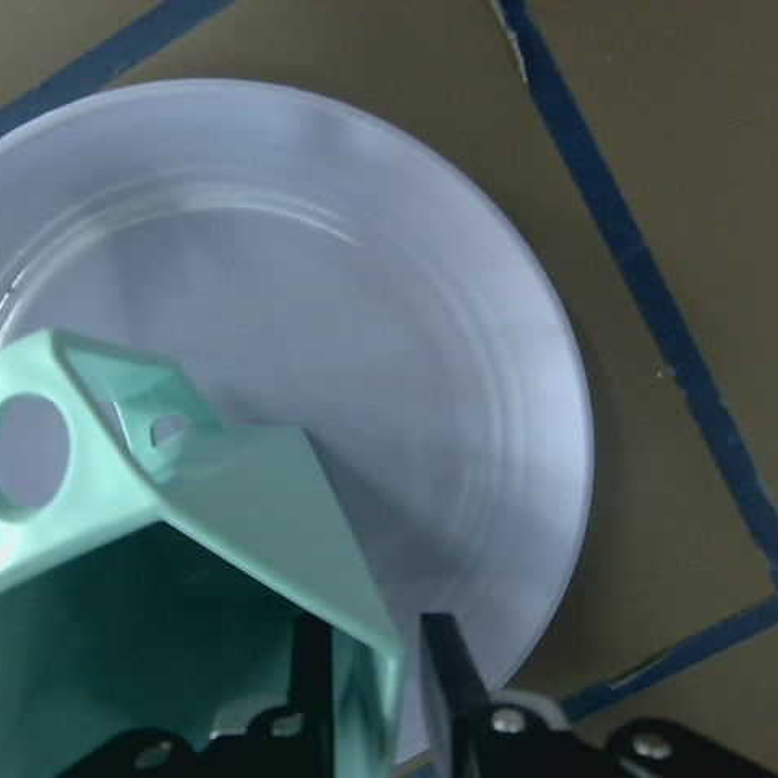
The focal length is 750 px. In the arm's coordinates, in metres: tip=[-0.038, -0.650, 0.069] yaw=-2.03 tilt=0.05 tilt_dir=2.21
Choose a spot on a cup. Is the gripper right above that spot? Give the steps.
Cup: at (169, 553)
Going straight down, the gripper lands at: (375, 661)
Error right in the image ≈ -0.059 m
Error up in the image ≈ 0.001 m
Image right, in the arm's axes = (cos(yaw), sin(yaw)) = (cos(-2.03), sin(-2.03)) = (-0.443, -0.896)
Image up, in the arm's axes = (-sin(yaw), cos(yaw)) = (0.896, -0.443)
Move = error right × image right + error up × image up = -0.059 × (-0.443, -0.896) + 0.001 × (0.896, -0.443) = (0.027, 0.052) m
Goal = tip + move = (-0.038, -0.650) + (0.027, 0.052) = (-0.011, -0.598) m
Length of the move = √(0.027² + 0.052²) = 0.059 m
Lined up (within 0.02 m)? 0.059 ≥ 0.02, so no
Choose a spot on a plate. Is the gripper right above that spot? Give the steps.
Plate: at (346, 261)
Going straight down, the gripper lands at: (375, 661)
Error right in the image ≈ -0.004 m
Error up in the image ≈ 0.085 m
Image right, in the arm's axes = (cos(yaw), sin(yaw)) = (cos(-2.03), sin(-2.03)) = (-0.443, -0.896)
Image up, in the arm's axes = (-sin(yaw), cos(yaw)) = (0.896, -0.443)
Move = error right × image right + error up × image up = -0.004 × (-0.443, -0.896) + 0.085 × (0.896, -0.443) = (0.078, -0.034) m
Goal = tip + move = (-0.038, -0.650) + (0.078, -0.034) = (0.040, -0.684) m
Length of the move = √(0.078² + (-0.034)²) = 0.085 m
Lined up (within 0.02 m)? 0.085 ≥ 0.02, so no
